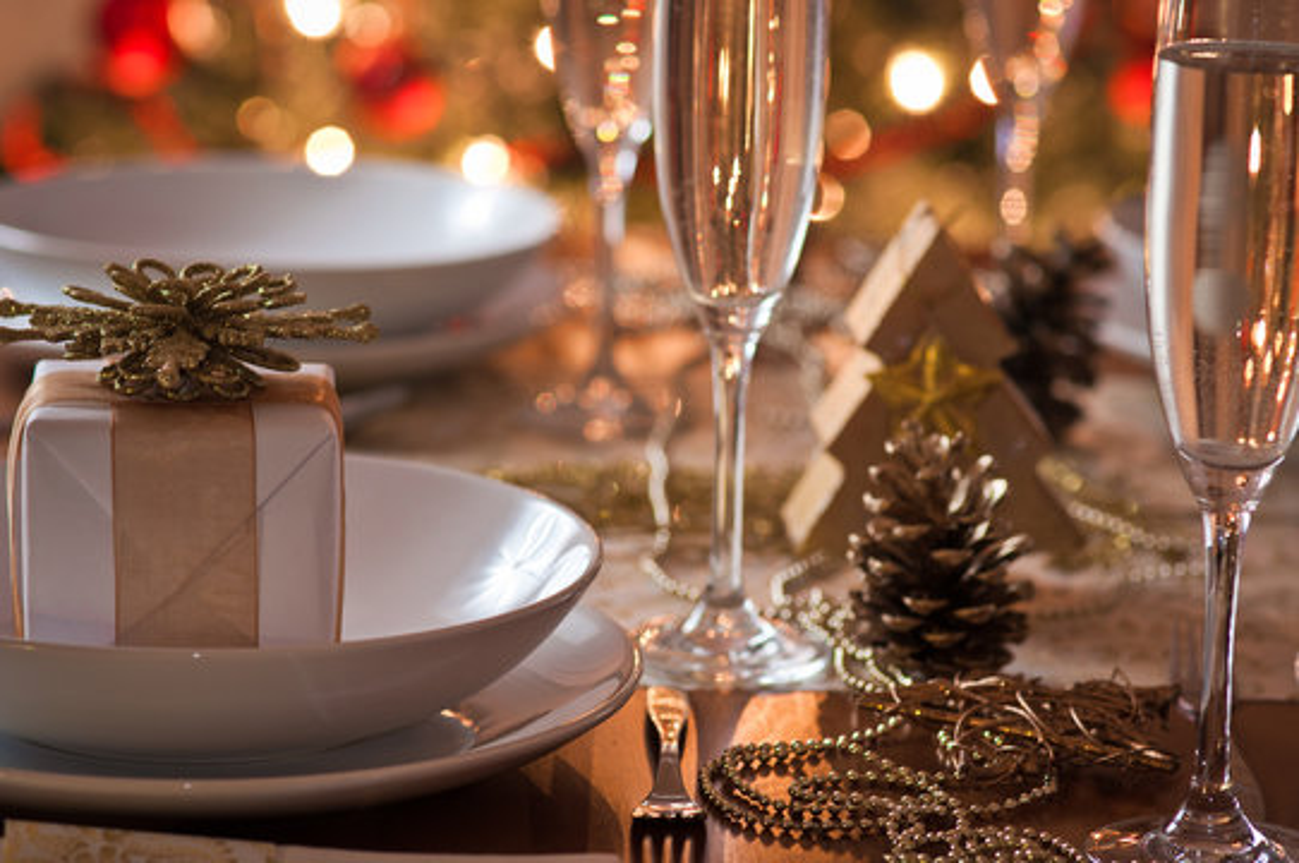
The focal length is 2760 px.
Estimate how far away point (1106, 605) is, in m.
0.898
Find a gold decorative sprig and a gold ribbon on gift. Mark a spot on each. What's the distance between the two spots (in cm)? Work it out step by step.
Gold decorative sprig: pixel (1031, 722), depth ≈ 76.4 cm
Gold ribbon on gift: pixel (178, 509), depth ≈ 70.9 cm
Difference in the image plane ≈ 23.5 cm
Depth difference = 76.4 - 70.9 = 5.5 cm
Total distance = sqrt(difference in the image plane^2 + depth difference^2) = sqrt(23.5^2 + 5.5^2) = 24.1 cm
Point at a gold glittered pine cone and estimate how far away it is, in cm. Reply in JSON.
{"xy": [935, 559], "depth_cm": 83.4}
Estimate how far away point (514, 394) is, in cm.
113.2
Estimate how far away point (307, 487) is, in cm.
71.6
